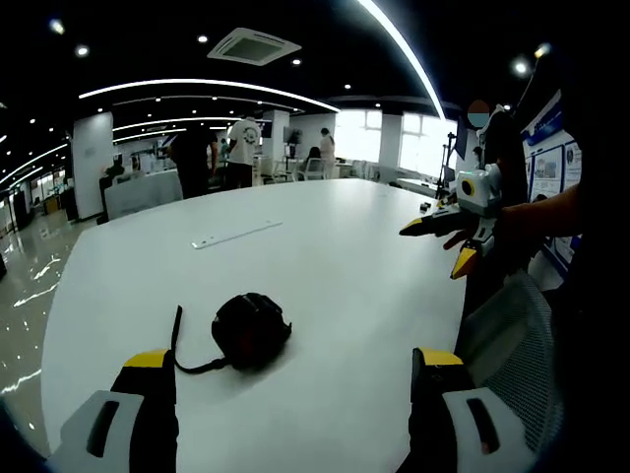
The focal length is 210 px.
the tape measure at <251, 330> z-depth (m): 0.200
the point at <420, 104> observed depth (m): 3.717
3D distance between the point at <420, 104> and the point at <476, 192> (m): 5.772
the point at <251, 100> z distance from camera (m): 4.689
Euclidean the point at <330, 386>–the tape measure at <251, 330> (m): 0.115
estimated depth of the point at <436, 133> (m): 3.804
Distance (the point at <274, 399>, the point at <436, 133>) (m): 5.864
